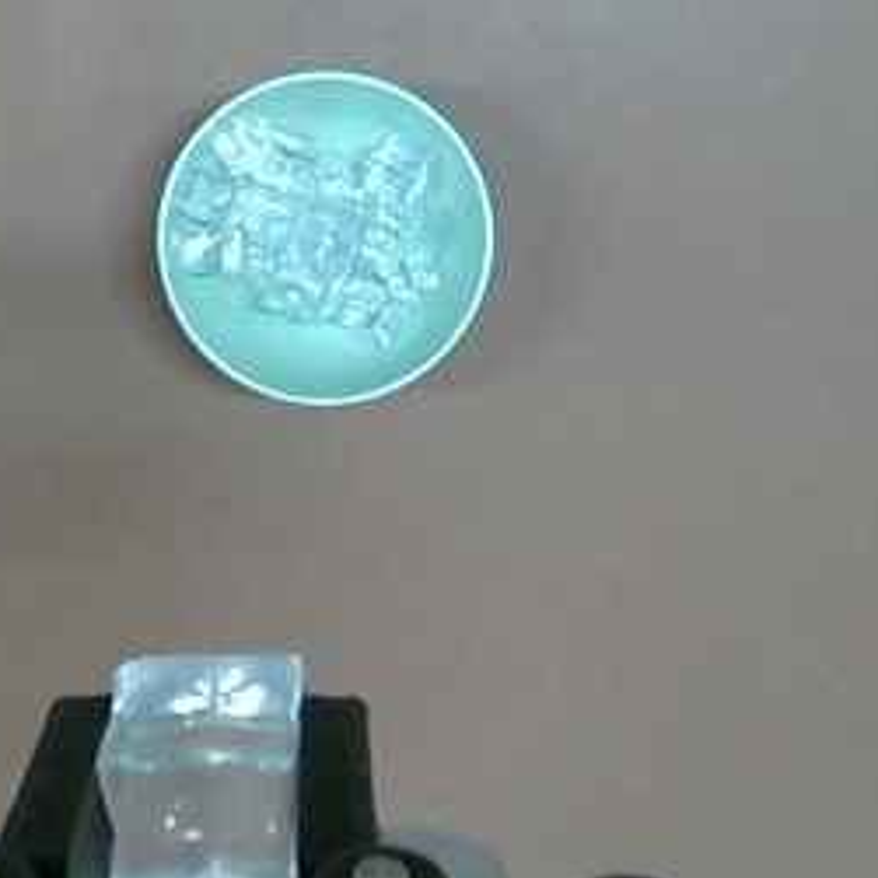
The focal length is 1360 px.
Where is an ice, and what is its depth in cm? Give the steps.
Location: (204, 729)
Endpoints: (103, 792), (292, 792)
Size in the image = 292 − 103 = 189 px
Real size ≈ 2.0 cm
Depth = focal length × real size / size in the image = 1360 × 2.0 / 189 = 14.4 cm
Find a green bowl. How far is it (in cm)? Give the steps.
Location: (299, 362)
Endpoints: (325, 71), (325, 404)
Size in the image = 404 − 71 = 333 px
Real size ≈ 13.8 cm
Depth = focal length × real size / size in the image = 1360 × 13.8 / 333 = 56.4 cm
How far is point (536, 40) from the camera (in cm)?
58.5
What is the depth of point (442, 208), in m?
0.57
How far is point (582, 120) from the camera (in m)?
0.59
